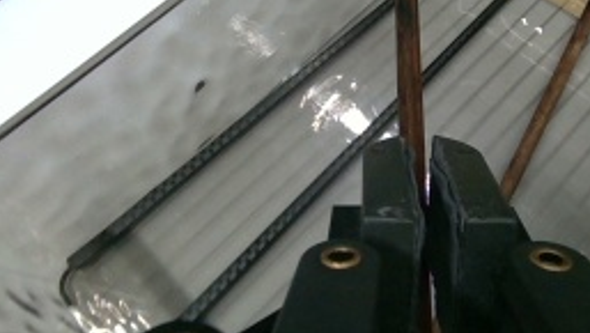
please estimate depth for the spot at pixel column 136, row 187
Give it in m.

Roughly 0.211 m.

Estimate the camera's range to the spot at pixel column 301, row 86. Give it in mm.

Roughly 225 mm.

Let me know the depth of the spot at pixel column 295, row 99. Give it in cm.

Roughly 22.3 cm.

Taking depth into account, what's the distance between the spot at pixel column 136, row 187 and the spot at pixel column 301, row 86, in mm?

Roughly 80 mm.

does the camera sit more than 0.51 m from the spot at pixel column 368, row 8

No.

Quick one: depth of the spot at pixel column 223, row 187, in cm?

Roughly 21.5 cm.

